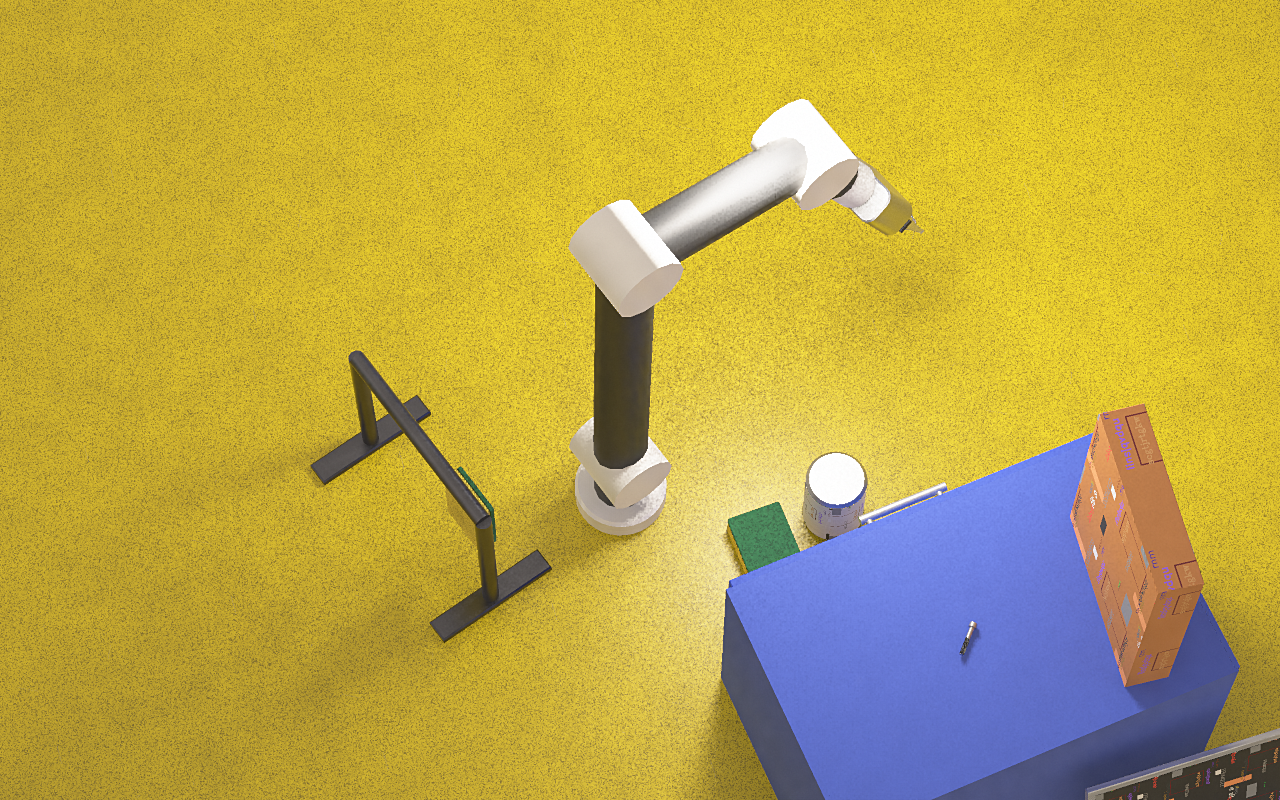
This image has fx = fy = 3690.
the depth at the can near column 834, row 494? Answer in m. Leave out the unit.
4.40
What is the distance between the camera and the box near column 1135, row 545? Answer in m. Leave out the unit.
3.89
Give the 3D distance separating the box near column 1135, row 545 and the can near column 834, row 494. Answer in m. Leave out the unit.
0.59
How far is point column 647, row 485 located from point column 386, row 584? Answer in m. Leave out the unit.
0.35
